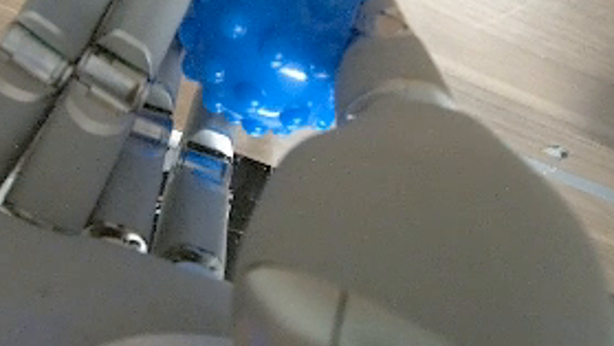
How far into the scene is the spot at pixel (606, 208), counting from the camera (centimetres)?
Around 47.6 cm.
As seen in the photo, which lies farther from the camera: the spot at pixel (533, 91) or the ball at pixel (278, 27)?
The spot at pixel (533, 91) is further away.
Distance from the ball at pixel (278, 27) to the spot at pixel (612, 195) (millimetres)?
They're about 411 mm apart.
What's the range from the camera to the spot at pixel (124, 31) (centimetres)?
It's roughly 9.2 cm from the lens.
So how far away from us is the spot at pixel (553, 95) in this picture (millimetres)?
Roughly 318 mm from the viewpoint.
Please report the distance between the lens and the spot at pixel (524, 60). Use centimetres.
28.8 cm from the camera.
